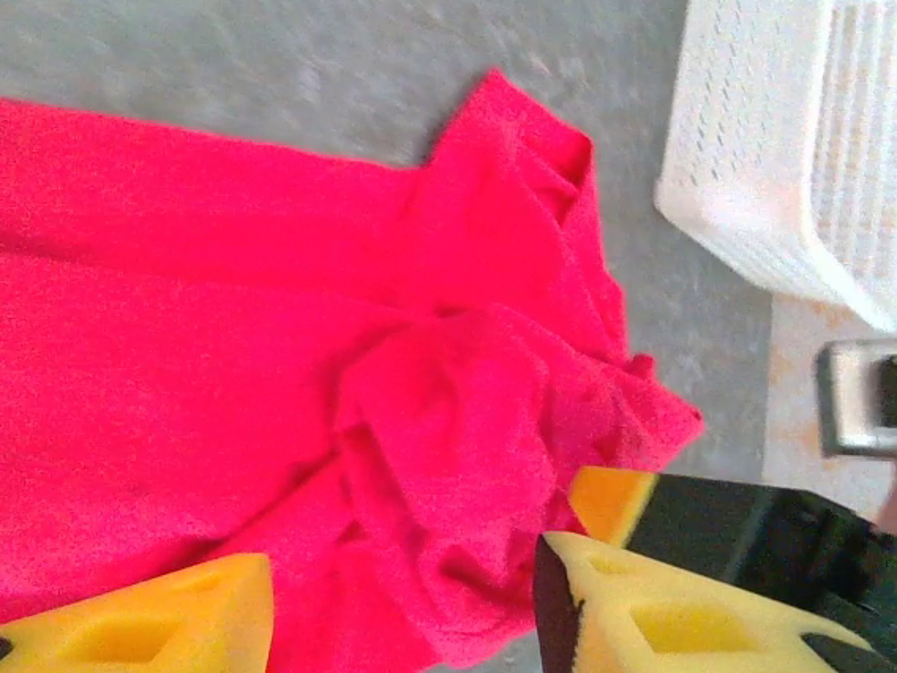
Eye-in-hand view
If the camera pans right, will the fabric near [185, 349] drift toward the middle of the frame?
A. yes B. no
B
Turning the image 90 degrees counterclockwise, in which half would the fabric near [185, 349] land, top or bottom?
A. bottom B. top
A
